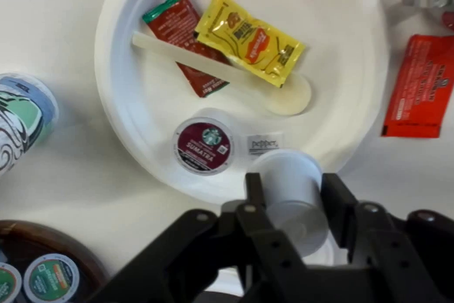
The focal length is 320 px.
Q: I need the width of the red packet at 426,87. Answer in inches. Answer in a sentence.
A: The estimated width of the red packet at 426,87 is 1.9 in.
Q: Which is at a greater distance from the camera, the pale spoon at 292,97 or the white pod at 292,202? Answer in a sentence.
A: In terms of distance to the camera, between the pale spoon at 292,97 and the white pod at 292,202 the larger belongs to the pale spoon.
Q: Length of the red packet at 426,87 (longest side) (inches)? Answer in a sentence.
A: Lengthwise, the red packet at 426,87 comes in at around 3.3 in.
Q: I want to know how far the pepper sachet at 265,142 is from the pale spoon at 292,97. Answer in inches. Answer in a sentence.
A: The real-world distance between the pepper sachet at 265,142 and the pale spoon at 292,97 is approximately 1.9 in.
Q: Estimate depth: the red packet at 426,87. Answer in inches. Answer in a sentence.
A: The scene depth at the red packet at 426,87 is 10.3 in.
